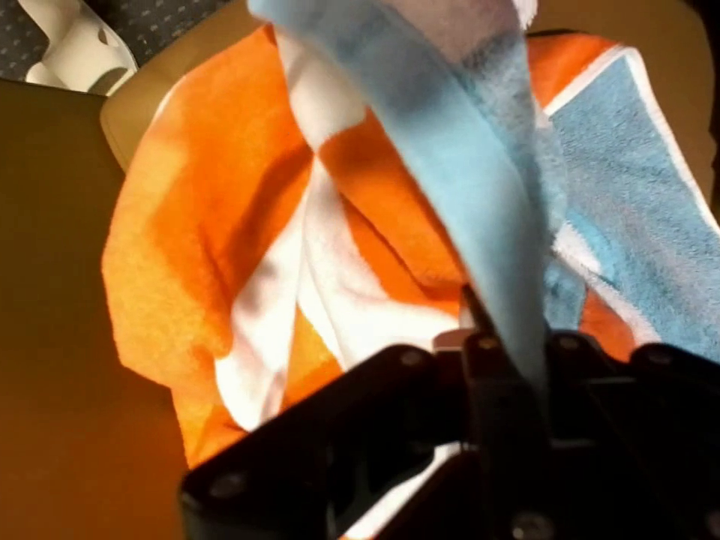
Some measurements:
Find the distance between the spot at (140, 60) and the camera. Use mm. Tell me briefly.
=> About 882 millimeters.
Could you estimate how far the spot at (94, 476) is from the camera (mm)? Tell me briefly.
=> Depth: 299 millimeters.
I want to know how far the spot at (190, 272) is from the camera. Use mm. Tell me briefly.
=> The camera is 269 millimeters from the spot at (190, 272).
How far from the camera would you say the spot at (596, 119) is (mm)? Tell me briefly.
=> Close to 301 millimeters.
